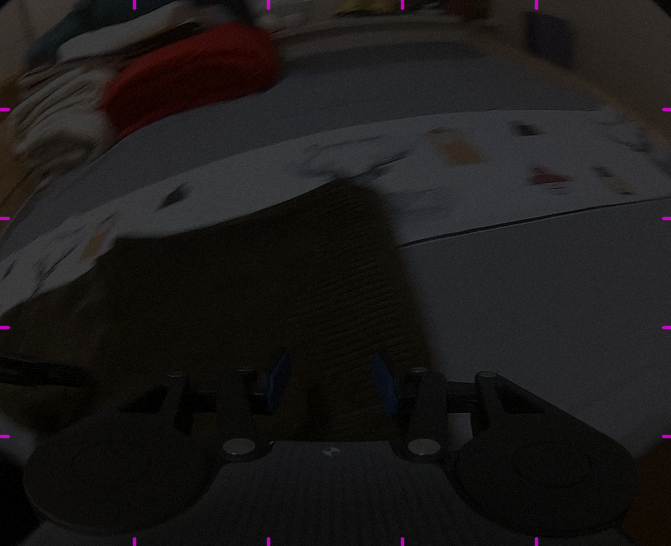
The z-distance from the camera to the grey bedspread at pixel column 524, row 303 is 26.0 cm.
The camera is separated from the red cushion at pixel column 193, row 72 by 69.4 cm.
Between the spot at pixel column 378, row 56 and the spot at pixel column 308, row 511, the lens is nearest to the spot at pixel column 308, row 511.
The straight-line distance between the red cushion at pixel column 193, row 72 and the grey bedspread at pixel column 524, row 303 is 95.9 cm.
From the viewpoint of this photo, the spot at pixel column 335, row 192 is 30.9 cm away.
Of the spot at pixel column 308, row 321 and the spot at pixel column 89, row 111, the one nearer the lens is the spot at pixel column 308, row 321.
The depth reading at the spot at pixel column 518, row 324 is 24.8 cm.
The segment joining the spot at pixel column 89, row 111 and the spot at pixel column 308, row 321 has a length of 114.2 cm.
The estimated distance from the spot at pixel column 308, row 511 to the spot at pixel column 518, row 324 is 26.9 cm.
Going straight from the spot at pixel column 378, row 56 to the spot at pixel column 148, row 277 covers 109.2 cm.
